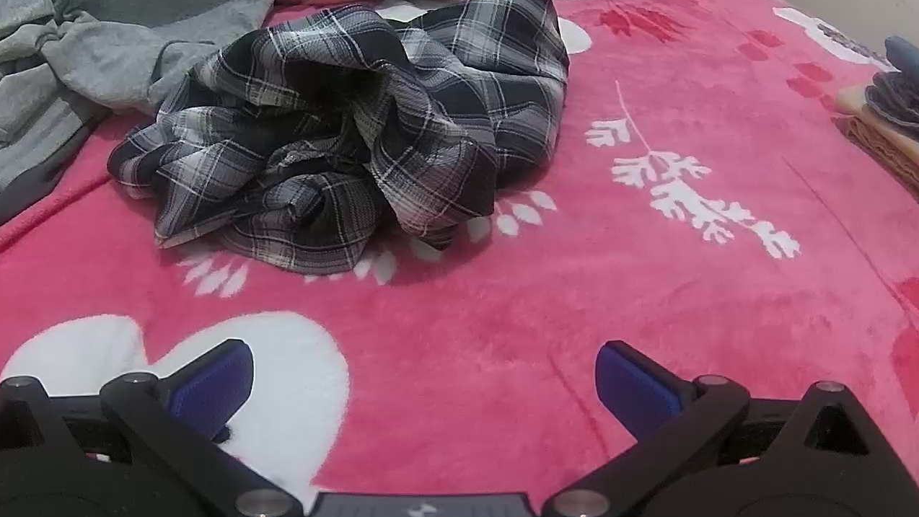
**Width across the black-and-white plaid garment at (326, 123), please. Measure in inches. Round it. Return JSON.**
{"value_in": 4}

**At what distance from the camera does the grey blanket at (34, 55) appear (inches)? Round it. Return JSON.**
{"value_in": 15}

**depth from camera for the pink blanket at (702, 221)
Measure in inches. Round it. Return JSON.**
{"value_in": 11}

